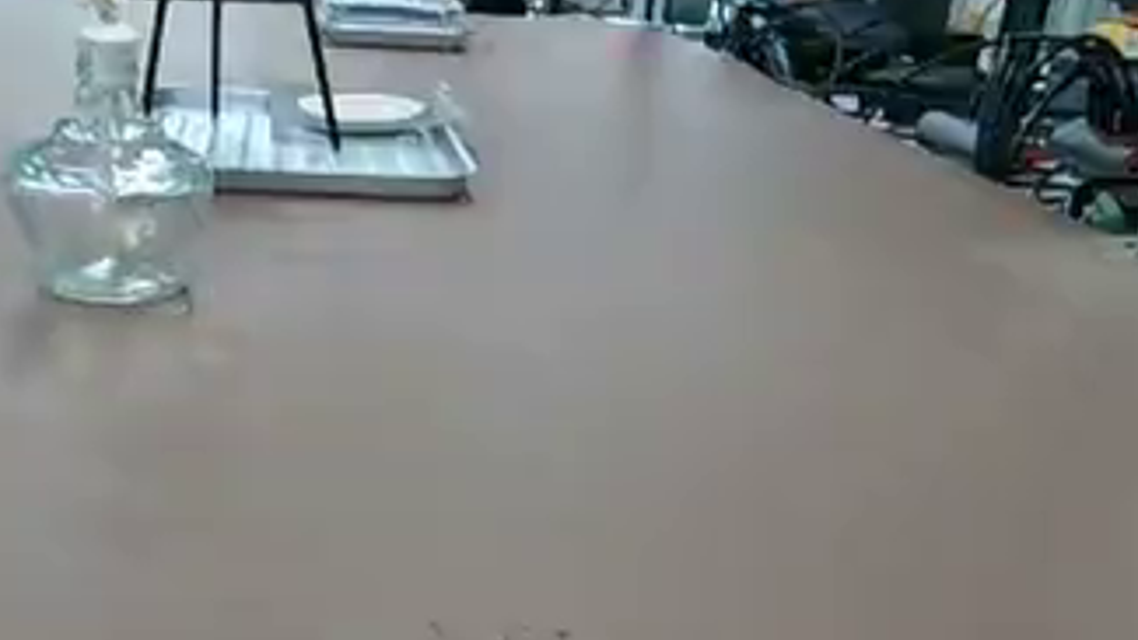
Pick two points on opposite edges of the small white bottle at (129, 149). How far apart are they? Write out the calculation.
True span ≈ 5.8 cm
Opposite edges: (55, 128), (210, 173)
Apparent span = √((210 − 55)² + (173 − 128)²) = 161 px
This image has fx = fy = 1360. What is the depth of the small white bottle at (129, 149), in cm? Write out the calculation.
Distance from the camera = focal length × true span ÷ apparent span = 1360 × 5.8 ÷ 161 = 49.0 cm
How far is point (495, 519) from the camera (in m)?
0.364
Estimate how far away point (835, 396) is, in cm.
47.2
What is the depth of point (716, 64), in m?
1.382
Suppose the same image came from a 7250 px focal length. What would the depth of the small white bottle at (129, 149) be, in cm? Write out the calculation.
Distance from the camera = focal length × true span ÷ apparent span = 7250 × 5.8 ÷ 161 = 261.2 cm
